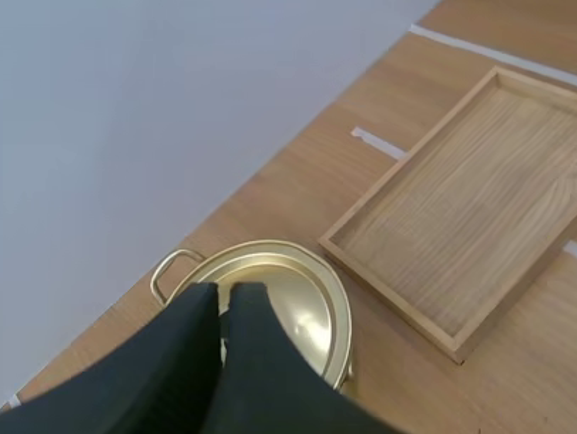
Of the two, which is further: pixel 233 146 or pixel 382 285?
pixel 233 146

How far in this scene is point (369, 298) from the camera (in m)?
0.487

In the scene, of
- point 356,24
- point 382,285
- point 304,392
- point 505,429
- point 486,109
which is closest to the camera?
point 304,392

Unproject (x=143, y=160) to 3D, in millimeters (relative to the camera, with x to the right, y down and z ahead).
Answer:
(-139, -54, 527)

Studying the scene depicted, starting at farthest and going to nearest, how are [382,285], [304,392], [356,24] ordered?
[356,24] → [382,285] → [304,392]

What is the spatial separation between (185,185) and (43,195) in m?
0.143

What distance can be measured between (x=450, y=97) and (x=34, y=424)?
1.896ft

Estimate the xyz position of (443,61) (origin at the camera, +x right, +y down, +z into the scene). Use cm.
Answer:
(17.6, -17.7, 61.6)

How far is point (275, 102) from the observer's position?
59.5cm

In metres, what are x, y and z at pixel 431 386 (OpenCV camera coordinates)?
(0.108, 0.127, 0.428)

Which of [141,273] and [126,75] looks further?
[141,273]

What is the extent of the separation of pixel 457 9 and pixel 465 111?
19.0 centimetres

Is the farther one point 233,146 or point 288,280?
point 233,146

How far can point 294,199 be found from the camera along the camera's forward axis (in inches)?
23.02

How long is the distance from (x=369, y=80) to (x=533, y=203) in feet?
0.845

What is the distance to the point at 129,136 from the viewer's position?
505 mm

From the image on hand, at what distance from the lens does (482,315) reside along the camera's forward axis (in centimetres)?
41.9

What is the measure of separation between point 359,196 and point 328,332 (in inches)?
7.36

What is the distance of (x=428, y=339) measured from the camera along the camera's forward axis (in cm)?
44.3

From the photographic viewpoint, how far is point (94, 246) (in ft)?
1.781

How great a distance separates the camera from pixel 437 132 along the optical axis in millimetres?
533

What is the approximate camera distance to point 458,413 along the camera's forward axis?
0.410 meters

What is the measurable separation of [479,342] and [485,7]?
41.5 cm
